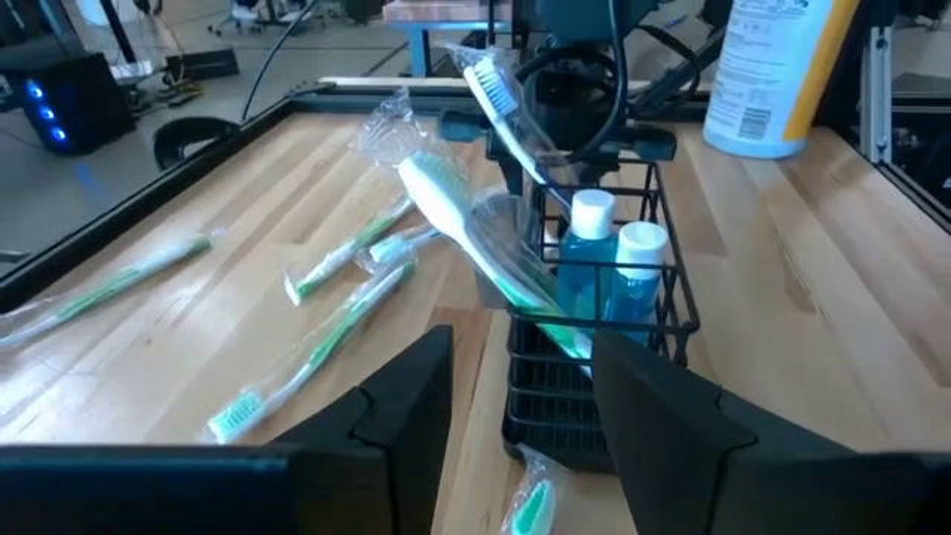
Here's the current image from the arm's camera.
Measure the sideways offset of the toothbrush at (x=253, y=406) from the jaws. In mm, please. 138 mm to the left
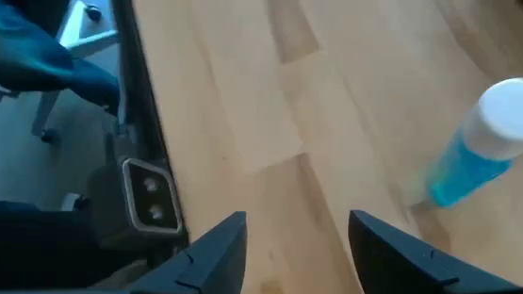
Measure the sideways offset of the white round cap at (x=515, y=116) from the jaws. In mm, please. 65 mm to the right
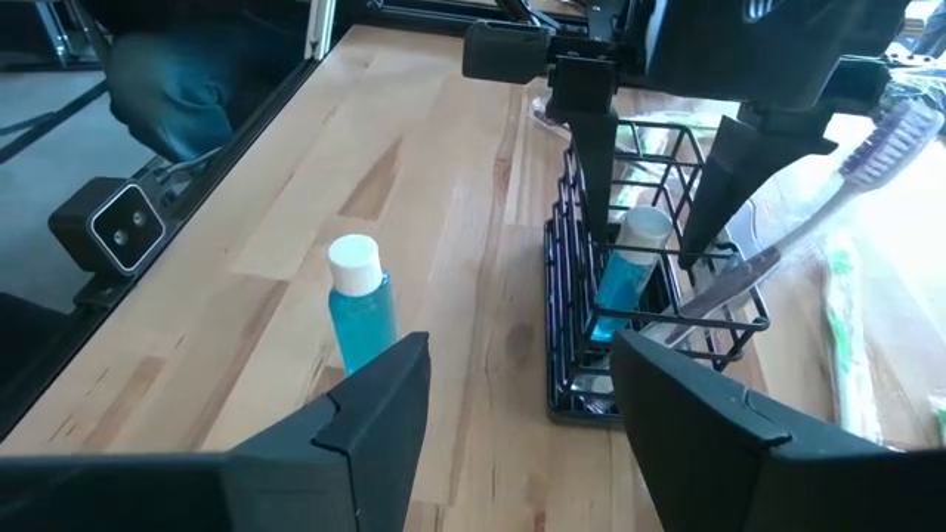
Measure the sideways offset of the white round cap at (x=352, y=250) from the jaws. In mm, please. 70 mm to the left
